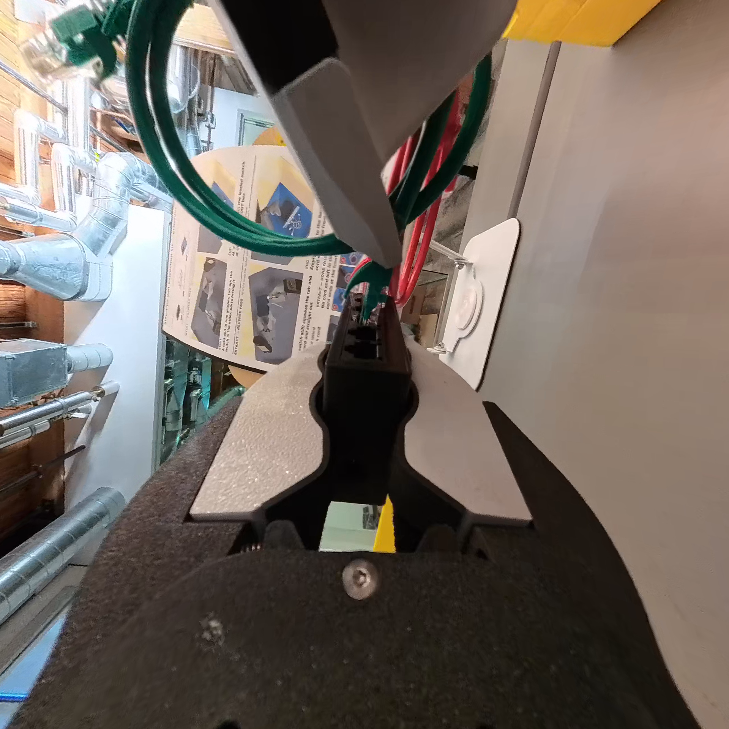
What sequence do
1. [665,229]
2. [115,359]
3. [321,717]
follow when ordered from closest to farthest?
[321,717]
[665,229]
[115,359]

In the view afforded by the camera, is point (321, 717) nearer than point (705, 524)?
Yes

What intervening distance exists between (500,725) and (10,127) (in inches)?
150.46

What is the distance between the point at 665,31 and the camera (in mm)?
214

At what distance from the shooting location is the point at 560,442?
246mm

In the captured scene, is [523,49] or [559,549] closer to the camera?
[559,549]

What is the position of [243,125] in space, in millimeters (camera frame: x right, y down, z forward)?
(-1416, -2807, 3592)

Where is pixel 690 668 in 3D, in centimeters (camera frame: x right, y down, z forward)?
(15.4, 14.4, 14.5)

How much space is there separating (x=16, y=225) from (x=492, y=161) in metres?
3.474

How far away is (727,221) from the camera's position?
0.160 metres

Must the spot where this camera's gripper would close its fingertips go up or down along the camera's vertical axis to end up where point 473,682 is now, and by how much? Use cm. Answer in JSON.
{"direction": "down", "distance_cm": 5.0}

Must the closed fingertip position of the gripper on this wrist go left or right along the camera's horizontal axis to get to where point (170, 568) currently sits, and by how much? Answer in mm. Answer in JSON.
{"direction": "left", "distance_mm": 33}

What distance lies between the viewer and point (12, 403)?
1.821m

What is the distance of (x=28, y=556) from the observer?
2.110 meters

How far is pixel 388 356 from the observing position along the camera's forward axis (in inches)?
3.53

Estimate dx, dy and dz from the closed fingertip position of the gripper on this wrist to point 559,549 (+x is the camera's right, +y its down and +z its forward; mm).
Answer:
(38, 43, -87)

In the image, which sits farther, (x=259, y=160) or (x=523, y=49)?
(x=523, y=49)

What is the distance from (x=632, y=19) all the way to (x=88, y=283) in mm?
3072

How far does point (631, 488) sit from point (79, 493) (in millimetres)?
4018

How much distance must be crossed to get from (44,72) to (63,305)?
1710 mm

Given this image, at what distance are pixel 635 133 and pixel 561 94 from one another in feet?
0.495

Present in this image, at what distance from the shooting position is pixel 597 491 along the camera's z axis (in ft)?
0.678

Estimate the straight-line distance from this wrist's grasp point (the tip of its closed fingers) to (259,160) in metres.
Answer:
0.372

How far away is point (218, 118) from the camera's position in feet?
11.330

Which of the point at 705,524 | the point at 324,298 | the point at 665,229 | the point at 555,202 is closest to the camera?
the point at 705,524

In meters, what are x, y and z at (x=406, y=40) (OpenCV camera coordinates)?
(0.009, -0.066, 0.062)

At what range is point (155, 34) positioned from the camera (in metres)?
0.090
